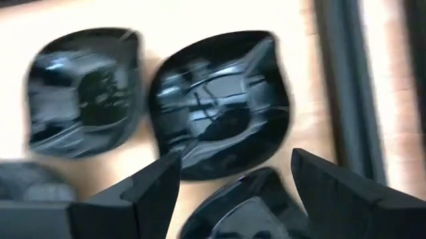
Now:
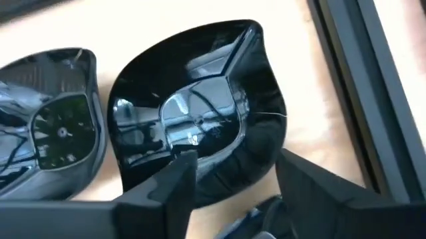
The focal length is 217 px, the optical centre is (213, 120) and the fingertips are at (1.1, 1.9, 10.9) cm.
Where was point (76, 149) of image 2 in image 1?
[112, 113]
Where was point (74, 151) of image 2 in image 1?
[109, 114]
